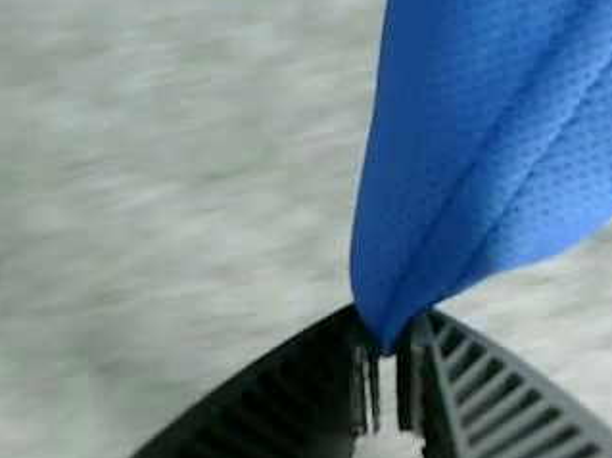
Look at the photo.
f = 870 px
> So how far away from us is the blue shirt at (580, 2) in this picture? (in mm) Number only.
113
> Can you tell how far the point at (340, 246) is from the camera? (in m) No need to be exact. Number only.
0.23
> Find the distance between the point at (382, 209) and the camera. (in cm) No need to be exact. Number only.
13
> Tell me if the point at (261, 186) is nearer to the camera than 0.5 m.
yes
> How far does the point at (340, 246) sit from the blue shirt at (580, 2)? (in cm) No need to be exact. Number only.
12
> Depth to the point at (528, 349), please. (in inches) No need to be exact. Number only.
9
